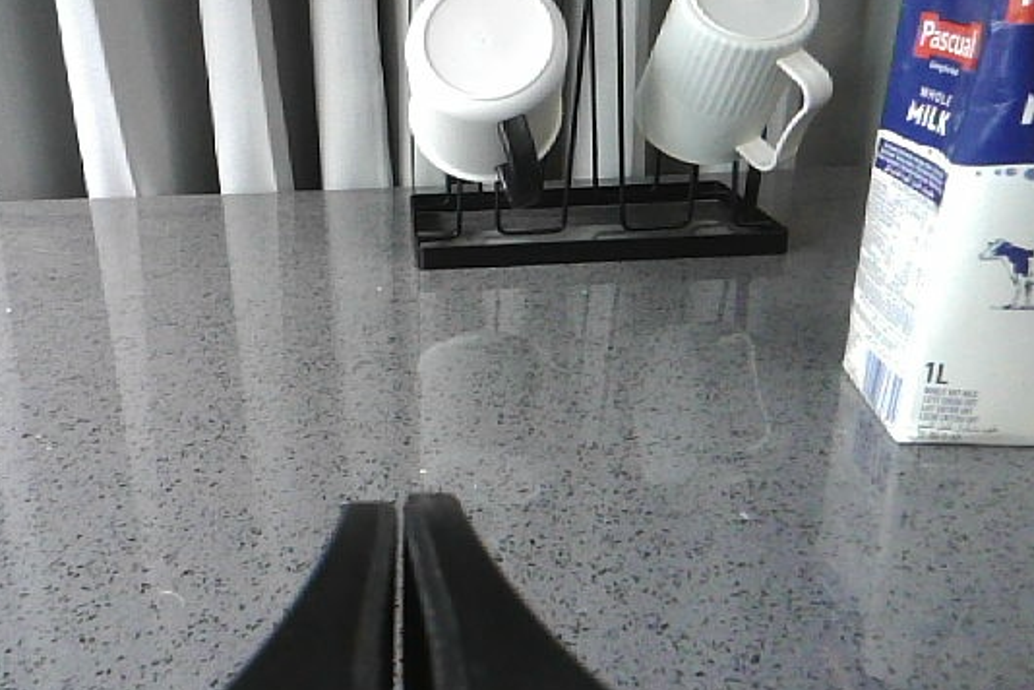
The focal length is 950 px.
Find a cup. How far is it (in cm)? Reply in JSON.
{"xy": [740, 20], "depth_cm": 50.9}
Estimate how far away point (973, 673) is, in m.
0.250
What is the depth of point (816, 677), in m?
0.250
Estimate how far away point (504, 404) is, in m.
0.406
